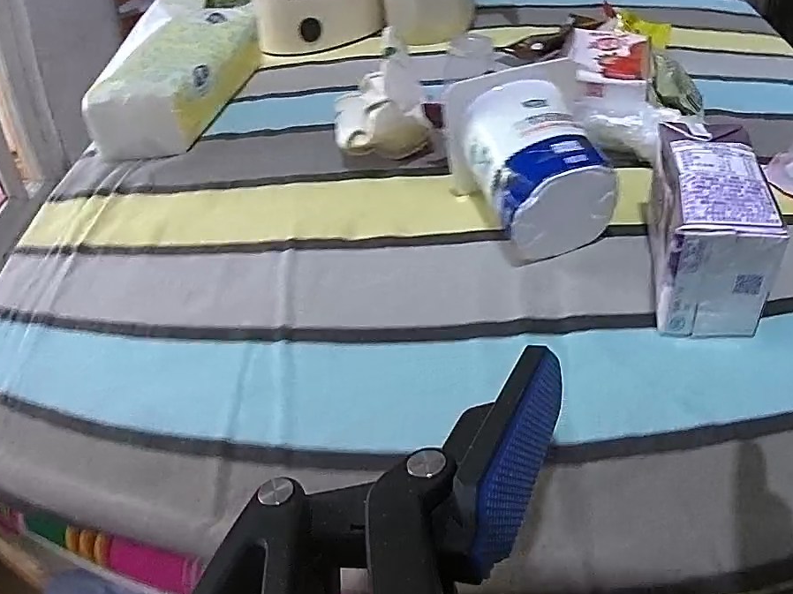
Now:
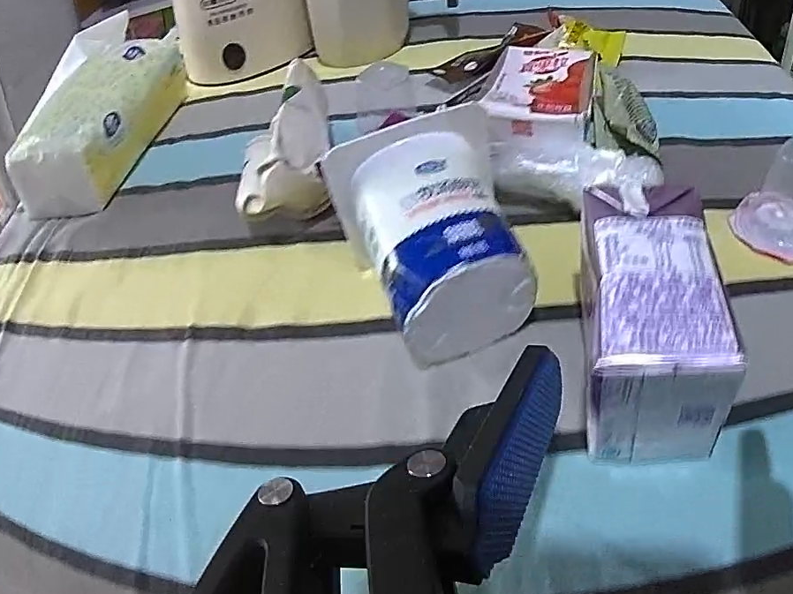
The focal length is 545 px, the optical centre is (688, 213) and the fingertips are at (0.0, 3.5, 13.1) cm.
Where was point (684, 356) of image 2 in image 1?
[744, 225]
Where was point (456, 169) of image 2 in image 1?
[555, 107]
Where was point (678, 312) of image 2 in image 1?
[738, 199]
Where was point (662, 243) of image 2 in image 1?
[723, 156]
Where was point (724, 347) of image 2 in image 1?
[772, 223]
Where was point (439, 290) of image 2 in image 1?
[546, 189]
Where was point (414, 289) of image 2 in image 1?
[525, 188]
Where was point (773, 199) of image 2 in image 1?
out of view
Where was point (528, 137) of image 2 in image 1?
[600, 97]
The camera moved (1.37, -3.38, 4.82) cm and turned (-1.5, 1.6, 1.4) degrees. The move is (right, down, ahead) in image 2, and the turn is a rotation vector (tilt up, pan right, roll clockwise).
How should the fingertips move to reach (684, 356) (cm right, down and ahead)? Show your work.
Same point in image 1: (744, 225)
Lens distortion: small
With the camera's turn undone = (744, 225) rotated by (1.5, -1.6, -1.4) degrees = (729, 210)
Shift in y = 210 - 356 = -146 px
Pixels from centre = 210 - 213 = -3 px
Depth = (focal length * move down - pixels from centre * move ahead) / shift = (545 * (-3.38) - (-3) * 4.82) / (-146) = (-1842.1 - (-14.46)) / (-146) = -1827.64 / (-146) = 12.5 cm
Right of the camera = (x - centre x) * depth / focal length = (684 - 688) * 12.5 / 545 = -0.1 cm
Down from the camera = (y - centre y) * depth / focal length = (356 - 213) * 12.5 / 545 = 3.3 cm
Offset = (right, down, depth) - fingertips = (-0.1, 3.3, 12.5) - (0.0, 3.5, 13.1) = (-0.1, -0.2, -0.6) cm
Between the fingers? yes
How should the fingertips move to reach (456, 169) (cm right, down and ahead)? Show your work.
Same point in image 1: (555, 107)
Lens distortion: too large to triangulate
Estimated depth: about 16.6 cm
Right of the camera: about -7.6 cm
Down from the camera: about -1.4 cm
Offset = (right, down, depth) - fingertips = (-7.6, -1.4, 16.6) - (0.0, 3.5, 13.1) = (-7.6, -4.9, 3.5) cm
Between the fingers? no
